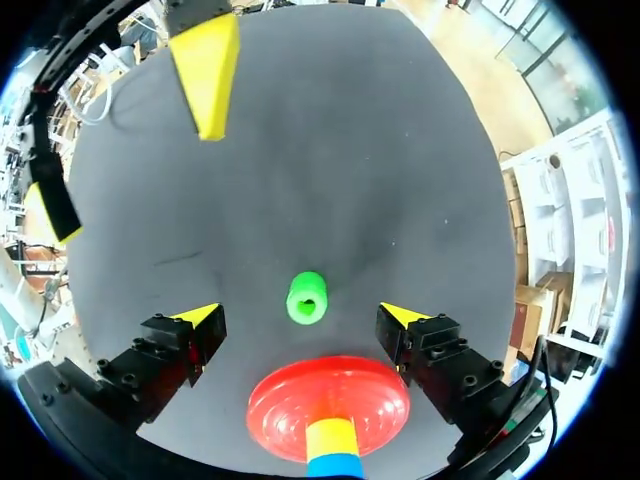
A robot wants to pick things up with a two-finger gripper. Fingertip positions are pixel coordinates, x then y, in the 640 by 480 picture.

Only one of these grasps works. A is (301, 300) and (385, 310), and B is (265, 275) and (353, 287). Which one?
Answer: B

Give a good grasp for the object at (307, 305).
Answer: [[276, 287], [339, 297]]

